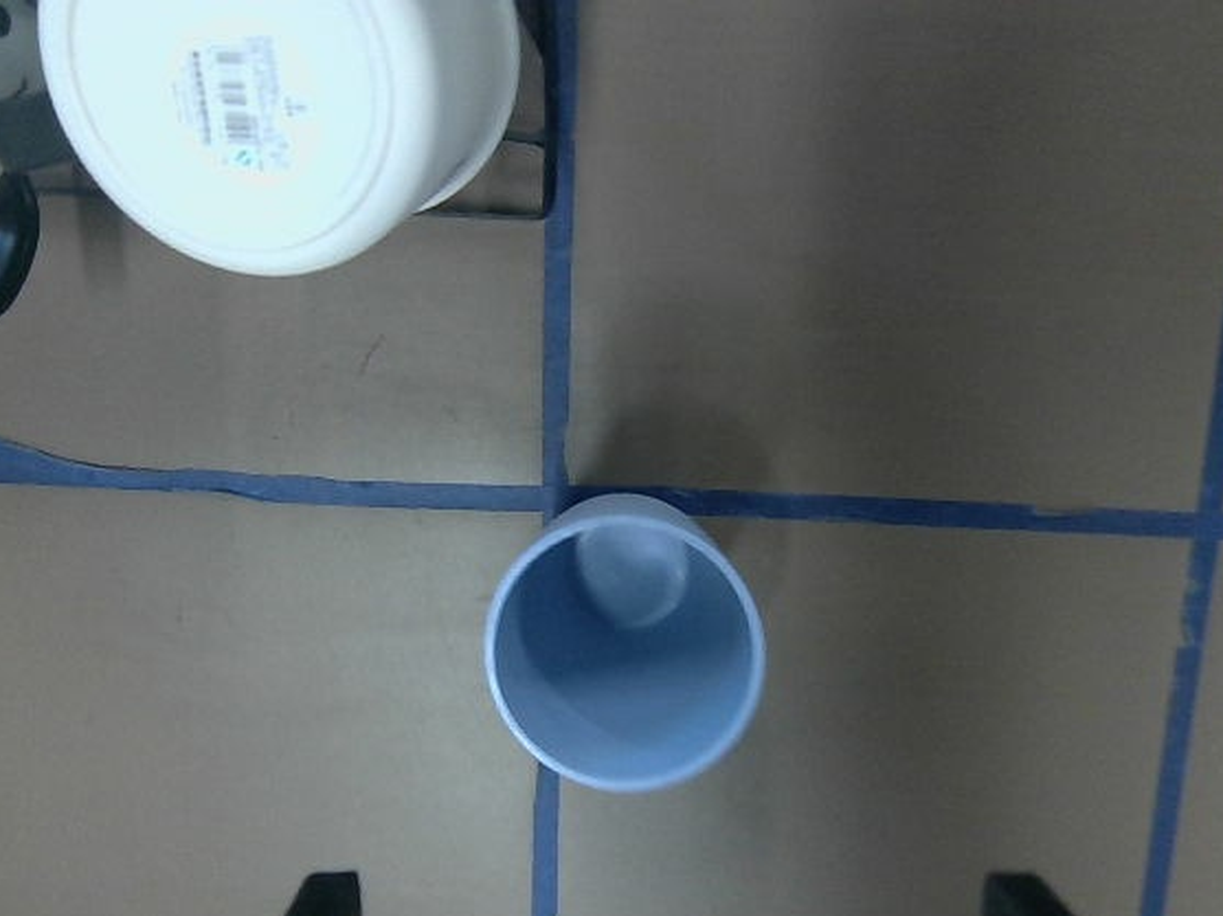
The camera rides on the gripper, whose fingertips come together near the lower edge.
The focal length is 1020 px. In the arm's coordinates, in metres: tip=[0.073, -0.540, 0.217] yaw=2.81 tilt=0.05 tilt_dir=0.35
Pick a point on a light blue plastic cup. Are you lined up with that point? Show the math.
Light blue plastic cup: at (624, 666)
Spot straight below the gripper: (644, 596)
Error right in the picture ≈ -0.007 m
Error up in the picture ≈ -0.022 m
Picture right, in the arm's axes = (cos(yaw), sin(yaw)) = (cos(2.81), sin(2.81)) = (-0.946, 0.326)
Picture up, in the arm's axes = (-sin(yaw), cos(yaw)) = (-0.326, -0.946)
Move = error right × picture right + error up × picture up = -0.007 × (-0.946, 0.326) + (-0.022) × (-0.326, -0.946) = (0.014, 0.019) m
New position = tip + move = (0.073, -0.540) + (0.014, 0.019) = (0.087, -0.521) m
Distance to move = √(0.014² + 0.019²) = 0.024 m
Lined up (within 0.02 m)? 0.024 ≥ 0.02, so no
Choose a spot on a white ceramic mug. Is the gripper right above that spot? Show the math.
White ceramic mug: at (275, 121)
Spot straight below the gripper: (644, 596)
Error right in the picture ≈ -0.077 m
Error up in the picture ≈ 0.135 m
Picture right, in the arm's axes = (cos(yaw), sin(yaw)) = (cos(2.81), sin(2.81)) = (-0.946, 0.326)
Picture up, in the arm's axes = (-sin(yaw), cos(yaw)) = (-0.326, -0.946)
Move = error right × picture right + error up × picture up = -0.077 × (-0.946, 0.326) + 0.135 × (-0.326, -0.946) = (0.029, -0.153) m
New position = tip + move = (0.073, -0.540) + (0.029, -0.153) = (0.102, -0.693) m
Distance to move = √(0.029² + (-0.153)²) = 0.156 m
Lined up (within 0.02 m)? 0.156 ≥ 0.02, so no
